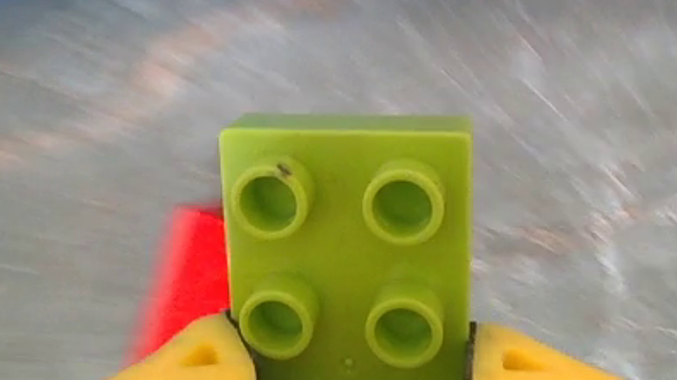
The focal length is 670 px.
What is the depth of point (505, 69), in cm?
21.4
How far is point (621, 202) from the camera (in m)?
0.204
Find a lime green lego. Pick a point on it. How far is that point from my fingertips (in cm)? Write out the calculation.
Where the fingertips would meet: at (373, 362), depth ≈ 9.3 cm
Lime green lego: at (347, 209), depth ≈ 8.2 cm
Forward = object depth - fingertip depth = 8.2 - 9.3 = -1.1 cm
Right of the fingertips ≈ -0.3 cm
Down from the fingertips ≈ -2.3 cm
Total distance = √(forward² + right² + down²) = √((-1.1)² + (-0.3)² + (-2.3)²) = 2.6 cm
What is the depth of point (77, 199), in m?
0.240
